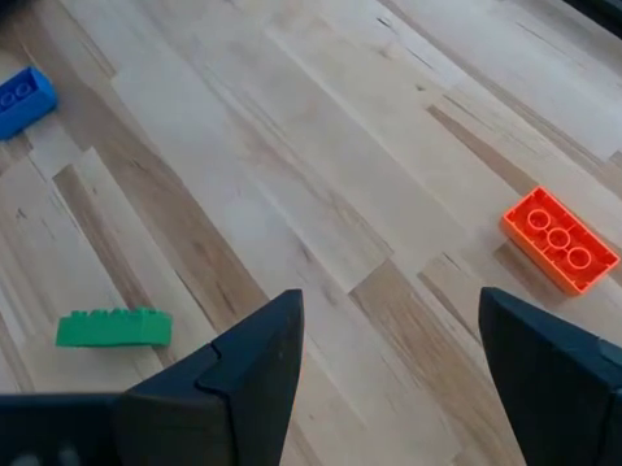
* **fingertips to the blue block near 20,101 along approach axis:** 28.7 centimetres
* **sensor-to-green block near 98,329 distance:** 28.4 centimetres
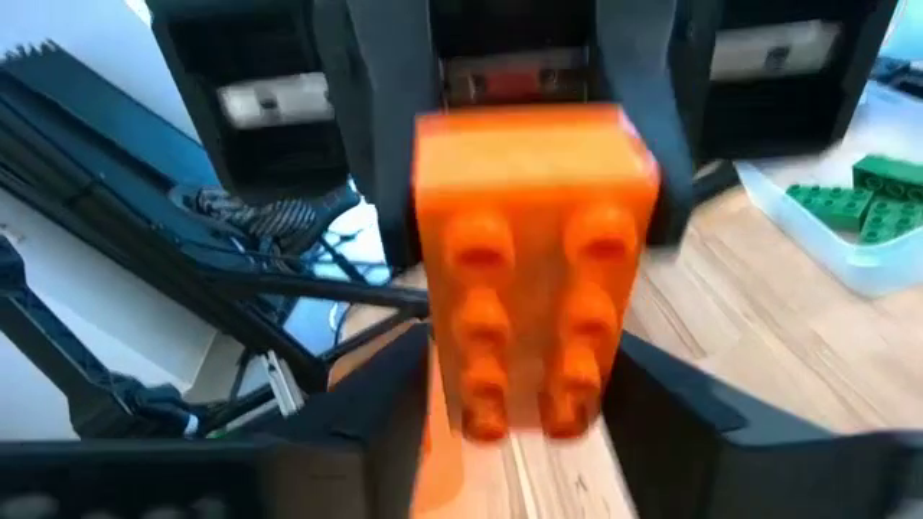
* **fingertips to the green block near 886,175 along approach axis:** 29.2 centimetres
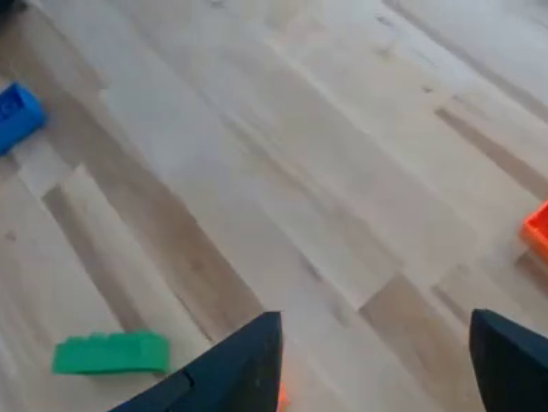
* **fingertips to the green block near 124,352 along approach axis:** 15.2 centimetres
